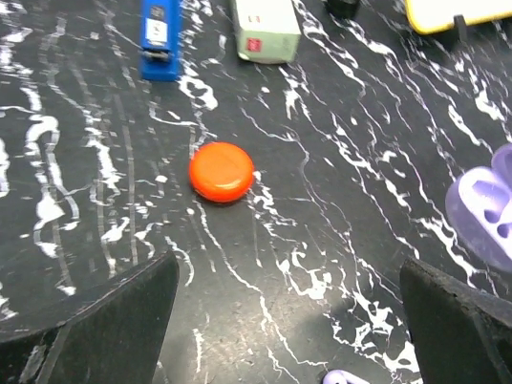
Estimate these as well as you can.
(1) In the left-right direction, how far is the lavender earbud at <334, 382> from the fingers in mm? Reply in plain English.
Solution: About 30 mm to the right, I think.
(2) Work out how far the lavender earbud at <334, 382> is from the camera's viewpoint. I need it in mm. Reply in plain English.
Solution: 242 mm, roughly.
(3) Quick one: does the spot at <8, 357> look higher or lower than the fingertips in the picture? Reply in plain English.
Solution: The spot at <8, 357> is lower in the picture.
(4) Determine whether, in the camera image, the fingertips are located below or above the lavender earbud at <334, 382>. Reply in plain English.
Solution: In the camera image, the fingertips are above the lavender earbud at <334, 382>.
